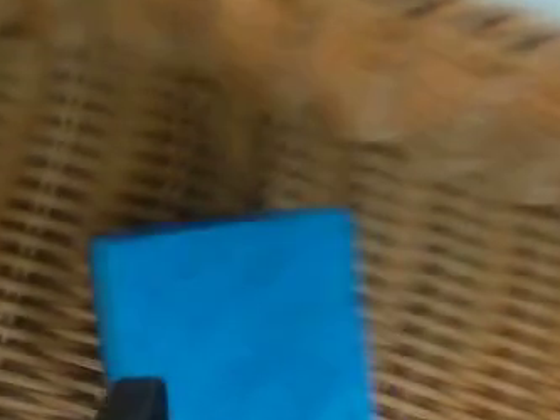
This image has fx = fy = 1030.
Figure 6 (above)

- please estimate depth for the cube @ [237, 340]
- 20.4cm
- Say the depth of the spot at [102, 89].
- 24.9cm
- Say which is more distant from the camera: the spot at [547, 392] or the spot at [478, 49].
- the spot at [547, 392]
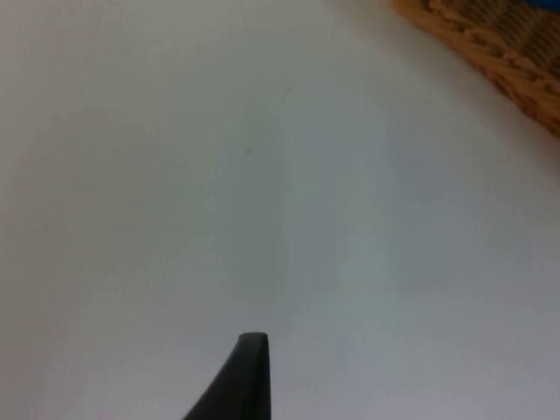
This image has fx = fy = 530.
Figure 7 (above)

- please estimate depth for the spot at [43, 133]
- 35.6cm
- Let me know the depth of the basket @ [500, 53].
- 32.2cm
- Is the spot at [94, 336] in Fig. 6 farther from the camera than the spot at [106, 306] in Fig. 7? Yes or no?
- no
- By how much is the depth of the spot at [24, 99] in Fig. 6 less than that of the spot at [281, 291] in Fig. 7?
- 10.2cm
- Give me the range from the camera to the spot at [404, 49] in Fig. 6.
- 22.5cm
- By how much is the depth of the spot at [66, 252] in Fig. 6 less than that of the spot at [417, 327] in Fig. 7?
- 9.9cm
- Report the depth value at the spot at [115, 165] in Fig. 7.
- 35.5cm
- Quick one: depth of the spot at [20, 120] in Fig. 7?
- 35.7cm
